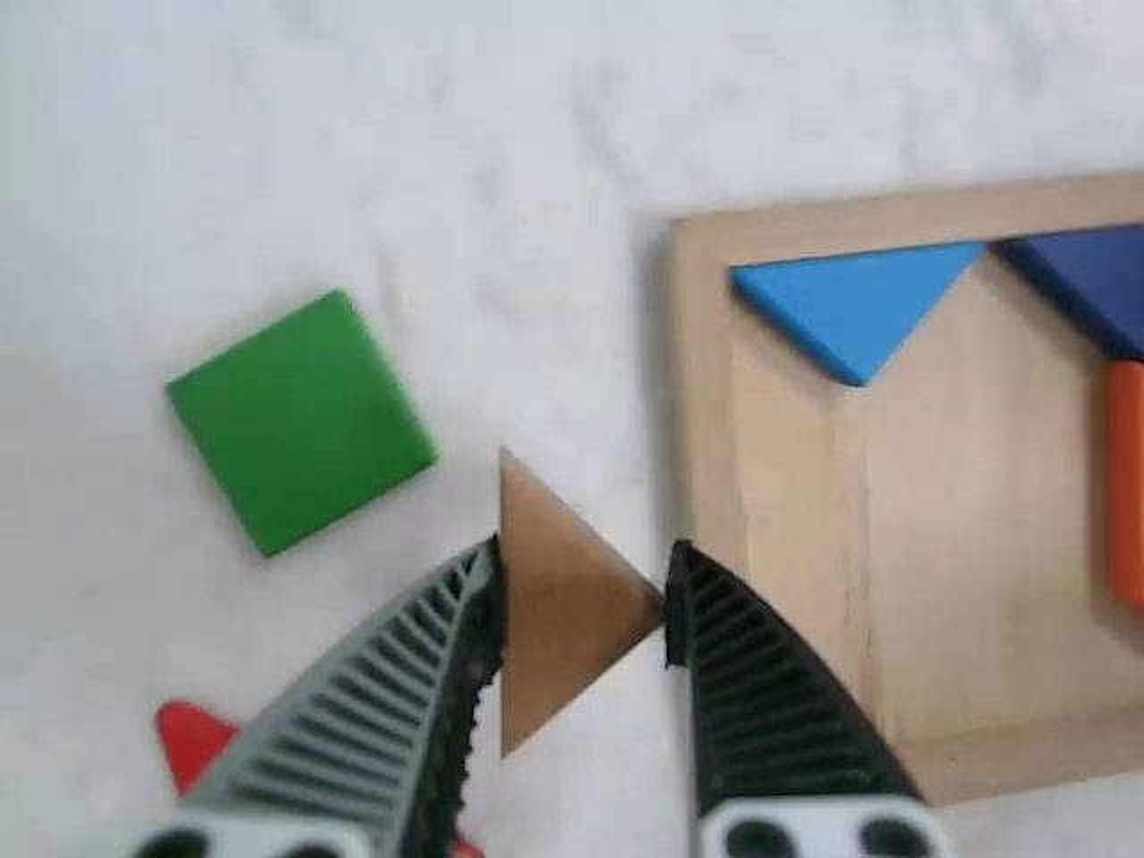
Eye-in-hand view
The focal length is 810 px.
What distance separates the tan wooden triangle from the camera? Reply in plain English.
Close to 112 mm.

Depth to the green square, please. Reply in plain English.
The depth is 144 mm.

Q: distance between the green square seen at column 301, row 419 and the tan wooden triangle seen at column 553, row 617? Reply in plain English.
About 62 mm.

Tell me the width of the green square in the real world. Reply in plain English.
Best guess: 37 mm.

